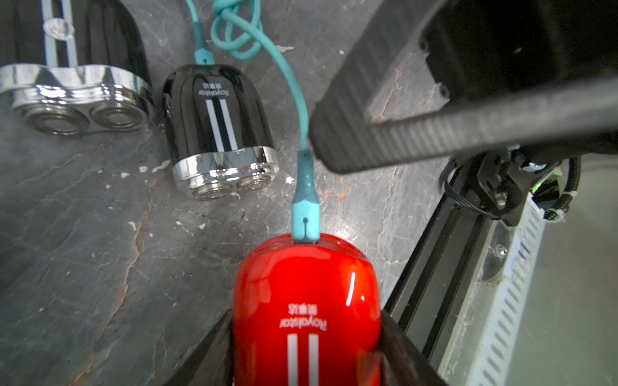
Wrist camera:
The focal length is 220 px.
Which is the more faraway one, pixel x=247, y=134 or pixel x=426, y=209?

pixel x=426, y=209

Taking depth into account, what's the distance between pixel x=426, y=209 and pixel x=140, y=303?

approximately 21.8 cm

Say the depth of pixel x=140, y=303.

approximately 11.4 cm

Tell me how far into the scene pixel x=303, y=68 sits, measured from the camera.

approximately 17.9 cm

Is it the case that pixel x=352, y=309 lies farther from the camera than pixel x=68, y=299? (Y/N)

N

How far does the camera sit from pixel x=125, y=218?

approximately 11.8 cm

